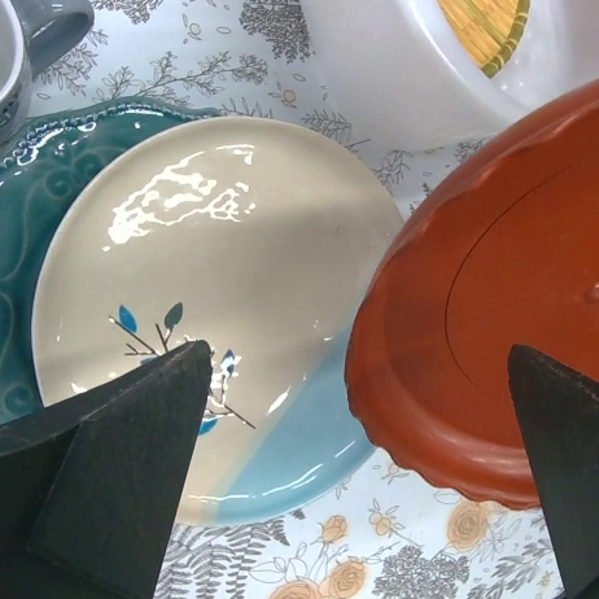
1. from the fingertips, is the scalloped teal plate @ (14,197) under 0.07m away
no
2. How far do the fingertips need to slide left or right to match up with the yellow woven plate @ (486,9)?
right 0.088m
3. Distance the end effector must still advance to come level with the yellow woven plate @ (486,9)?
0.308m
